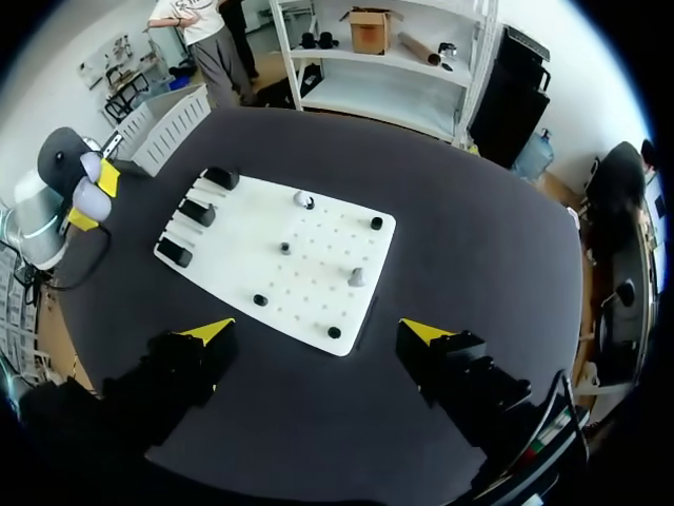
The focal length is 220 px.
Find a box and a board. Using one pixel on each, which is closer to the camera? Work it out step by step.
Box: at (157, 127), depth ≈ 29.3 cm
Board: at (316, 285), depth ≈ 22.1 cm
Compare the depths: 22.1 < 29.3
Closer: board
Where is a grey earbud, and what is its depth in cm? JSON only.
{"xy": [357, 276], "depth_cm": 21.1}
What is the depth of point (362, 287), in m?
0.216
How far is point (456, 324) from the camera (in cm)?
19.4
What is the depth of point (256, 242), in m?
0.247
